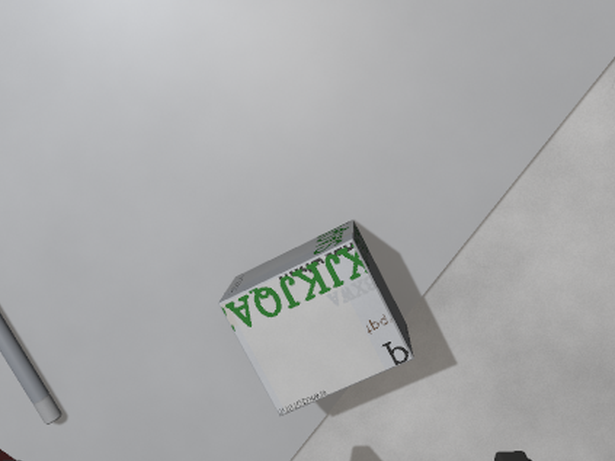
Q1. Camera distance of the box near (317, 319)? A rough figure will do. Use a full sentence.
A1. Measured from the camera, the box near (317, 319) is 27 cm away.

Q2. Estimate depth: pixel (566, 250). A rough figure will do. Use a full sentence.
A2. The distance from the camera to pixel (566, 250) comes out to 31 cm.

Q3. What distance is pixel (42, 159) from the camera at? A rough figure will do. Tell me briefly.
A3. The photo places pixel (42, 159) at a depth of 31 cm.

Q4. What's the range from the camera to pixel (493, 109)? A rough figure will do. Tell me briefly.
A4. The camera is separated from pixel (493, 109) by 29 cm.

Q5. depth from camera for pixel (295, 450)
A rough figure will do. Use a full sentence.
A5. From where the picture was taken, pixel (295, 450) is about 33 cm away.

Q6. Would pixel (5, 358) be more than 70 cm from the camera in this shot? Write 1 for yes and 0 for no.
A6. 0

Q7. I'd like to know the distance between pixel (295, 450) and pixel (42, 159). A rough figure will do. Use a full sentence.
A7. In the real scene, pixel (295, 450) and pixel (42, 159) are separated by 18 cm, point to point.

